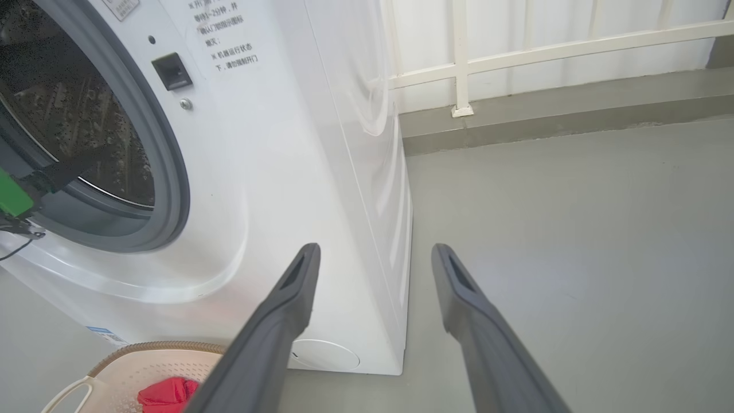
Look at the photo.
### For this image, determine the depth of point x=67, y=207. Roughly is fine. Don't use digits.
Thirty-three centimetres.

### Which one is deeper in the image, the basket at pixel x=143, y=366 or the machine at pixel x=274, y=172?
The basket.

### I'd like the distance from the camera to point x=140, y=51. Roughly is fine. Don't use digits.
Seventeen centimetres.

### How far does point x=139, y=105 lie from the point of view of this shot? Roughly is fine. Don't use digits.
Twenty centimetres.

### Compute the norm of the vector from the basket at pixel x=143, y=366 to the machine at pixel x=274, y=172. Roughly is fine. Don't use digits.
Forty-four centimetres.

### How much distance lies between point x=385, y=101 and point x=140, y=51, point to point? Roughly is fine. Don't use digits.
Thirty centimetres.

